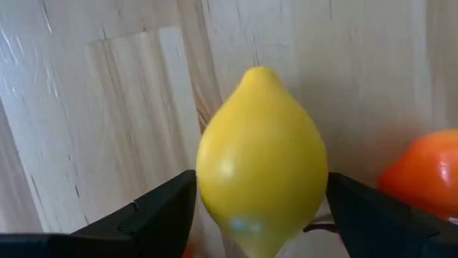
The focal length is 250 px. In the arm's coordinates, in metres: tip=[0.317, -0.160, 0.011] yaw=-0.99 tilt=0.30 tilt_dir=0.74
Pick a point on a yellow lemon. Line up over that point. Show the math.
Yellow lemon: pixel (261, 164)
Where the gripper would land: (263, 187)
Offset right in the image ≈ -0.002 m
Offset up in the image ≈ 0.015 m
Image right, in the arm's axes = (cos(yaw), sin(yaw)) = (cos(-0.99), sin(-0.99)) = (0.549, -0.836)
Image up, in the arm's axes = (-sin(yaw), cos(yaw)) = (0.836, 0.549)
Move = offset right * image right + offset up * image up = -0.002 * (0.549, -0.836) + 0.015 * (0.836, 0.549) = (0.011, 0.010) m
New position = tip + move = (0.317, -0.160) + (0.011, 0.010) = (0.328, -0.150) m
Length of the move = sqrt(0.011^2 + 0.010^2) = 0.015 m
Already lined up (within 0.02 m)? 0.015 < 0.02, so yes
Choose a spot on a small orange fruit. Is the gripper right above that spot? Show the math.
Small orange fruit: pixel (441, 172)
Where the gripper would land: (263, 187)
Offset right in the image ≈ 0.059 m
Offset up in the image ≈ 0.010 m
Image right, in the arm's axes = (cos(yaw), sin(yaw)) = (cos(-0.99), sin(-0.99)) = (0.549, -0.836)
Image up, in the arm's axes = (-sin(yaw), cos(yaw)) = (0.836, 0.549)
Move = offset right * image right + offset up * image up = 0.059 * (0.549, -0.836) + 0.010 * (0.836, 0.549) = (0.041, -0.044) m
New position = tip + move = (0.317, -0.160) + (0.041, -0.044) = (0.358, -0.204) m
Length of the move = sqrt(0.041^2 + (-0.044)^2) = 0.060 m
Lined up (within 0.02 m)? 0.060 >= 0.02, so no
